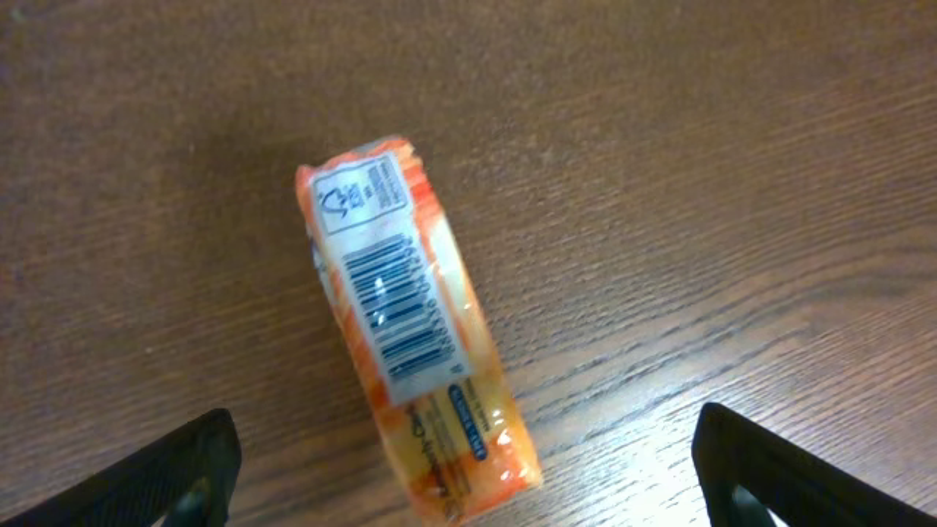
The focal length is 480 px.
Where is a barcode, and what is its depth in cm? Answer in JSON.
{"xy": [388, 277], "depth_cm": 8.6}
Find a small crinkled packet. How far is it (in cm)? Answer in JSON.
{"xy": [460, 448], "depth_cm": 8.6}
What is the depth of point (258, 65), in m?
0.140
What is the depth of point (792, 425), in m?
0.162
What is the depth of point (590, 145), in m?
0.158
